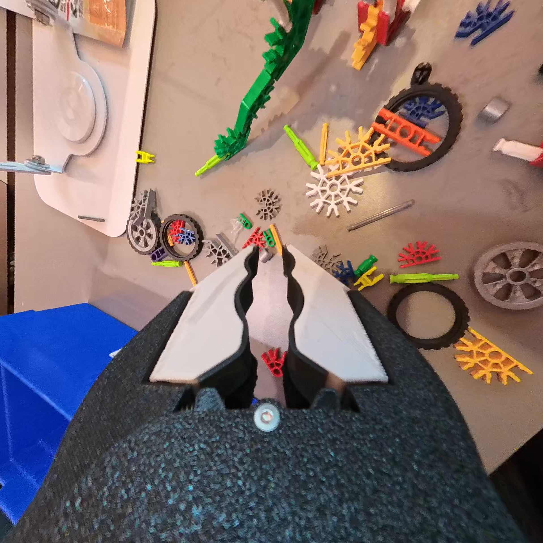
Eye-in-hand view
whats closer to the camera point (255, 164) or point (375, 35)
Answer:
Point (375, 35)
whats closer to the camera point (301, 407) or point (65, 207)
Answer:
Point (301, 407)
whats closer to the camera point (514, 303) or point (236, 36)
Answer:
Point (514, 303)
